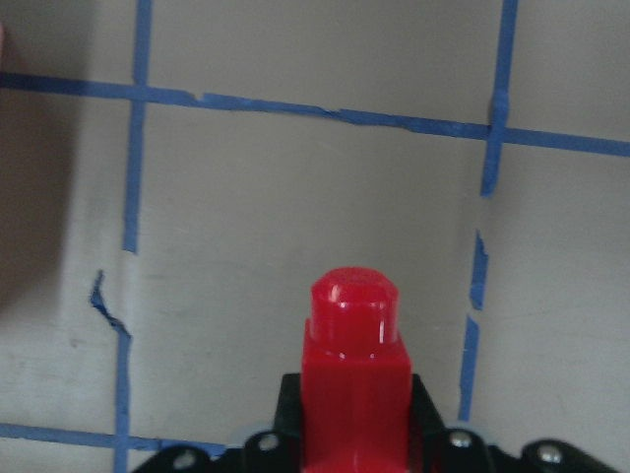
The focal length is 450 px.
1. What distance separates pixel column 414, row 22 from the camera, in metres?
It's roughly 0.295 m from the lens.
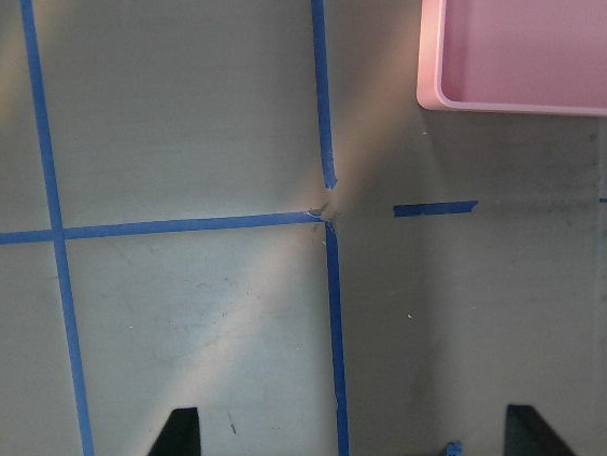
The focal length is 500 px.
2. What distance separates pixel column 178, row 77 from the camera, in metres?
It's roughly 0.427 m from the lens.
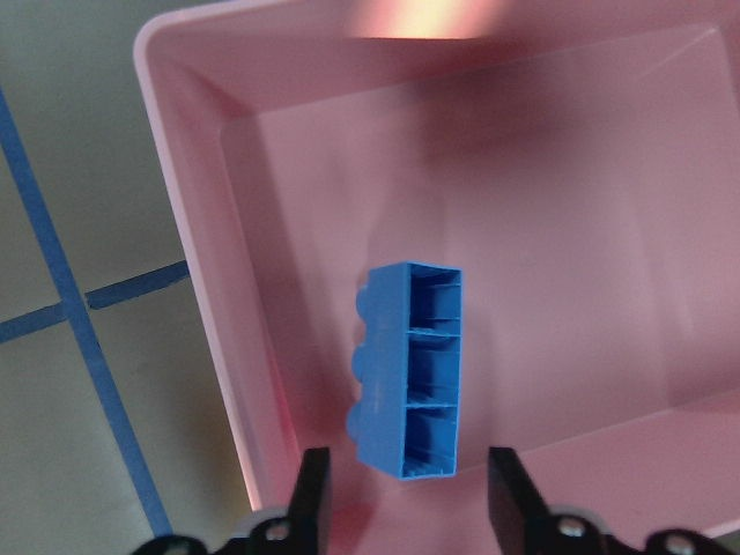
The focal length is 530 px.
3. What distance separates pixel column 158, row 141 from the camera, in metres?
It's roughly 0.170 m from the lens.
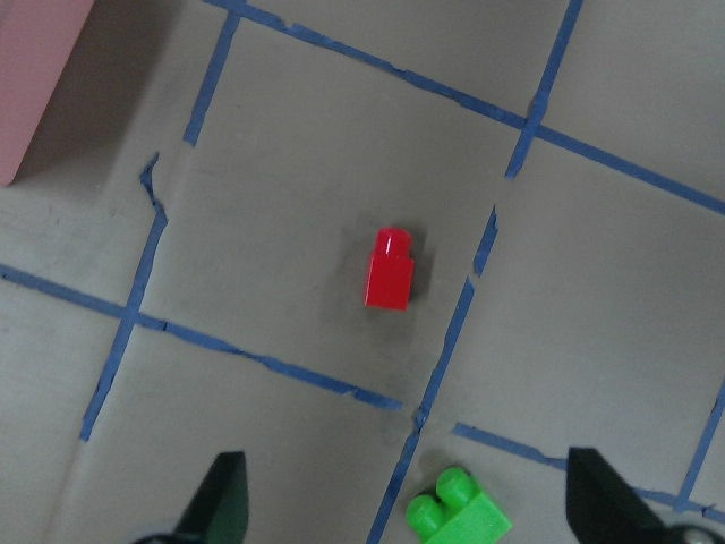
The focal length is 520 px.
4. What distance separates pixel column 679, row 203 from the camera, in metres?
It's roughly 0.419 m from the lens.
